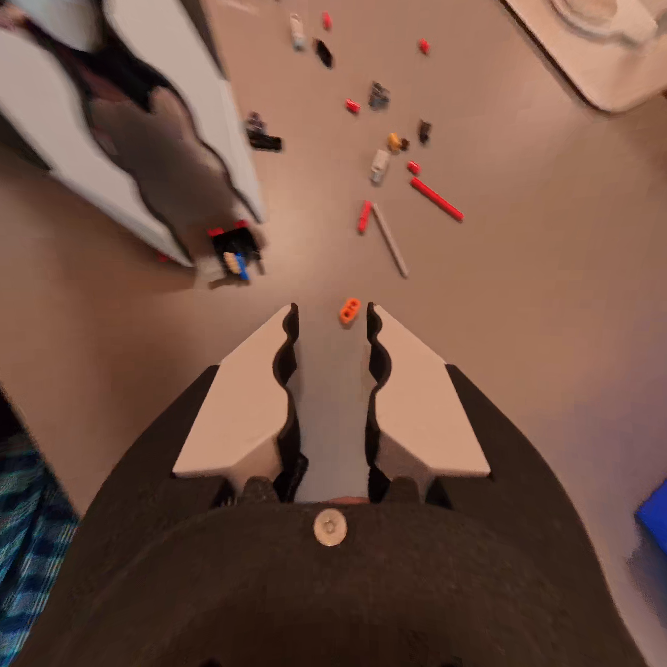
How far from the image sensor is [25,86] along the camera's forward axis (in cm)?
10.1

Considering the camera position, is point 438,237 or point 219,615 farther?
point 438,237

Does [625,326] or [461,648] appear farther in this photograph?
[625,326]

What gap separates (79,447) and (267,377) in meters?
0.128

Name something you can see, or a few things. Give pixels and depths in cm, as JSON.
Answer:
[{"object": "small orange connector", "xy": [350, 309], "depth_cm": 17.4}]

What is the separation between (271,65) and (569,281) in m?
0.280

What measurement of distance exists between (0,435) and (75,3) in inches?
7.93

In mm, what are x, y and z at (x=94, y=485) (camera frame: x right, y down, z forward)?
(-118, 75, 139)

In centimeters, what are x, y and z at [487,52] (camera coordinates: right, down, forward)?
(14.0, -25.6, 25.5)

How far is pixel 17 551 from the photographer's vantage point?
7.12 inches

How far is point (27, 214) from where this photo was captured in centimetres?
16.1

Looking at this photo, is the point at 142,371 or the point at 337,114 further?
the point at 337,114

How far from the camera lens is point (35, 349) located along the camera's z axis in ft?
0.484

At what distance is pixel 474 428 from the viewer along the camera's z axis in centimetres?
7.2

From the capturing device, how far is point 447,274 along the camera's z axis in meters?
0.198

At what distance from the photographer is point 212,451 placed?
0.216ft

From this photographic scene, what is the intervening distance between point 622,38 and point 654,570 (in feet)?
1.540

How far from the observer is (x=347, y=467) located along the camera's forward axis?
15.9 cm
